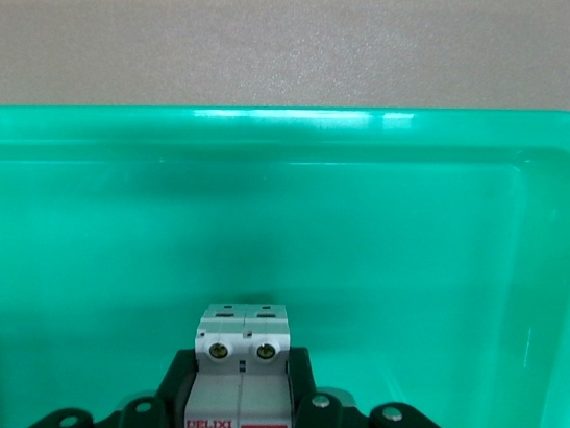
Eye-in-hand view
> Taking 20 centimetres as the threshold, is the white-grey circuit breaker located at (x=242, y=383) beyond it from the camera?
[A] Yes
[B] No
B
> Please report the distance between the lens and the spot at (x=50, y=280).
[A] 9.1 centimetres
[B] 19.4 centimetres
B
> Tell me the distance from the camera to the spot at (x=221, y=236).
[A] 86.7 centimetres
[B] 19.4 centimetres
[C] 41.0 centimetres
B
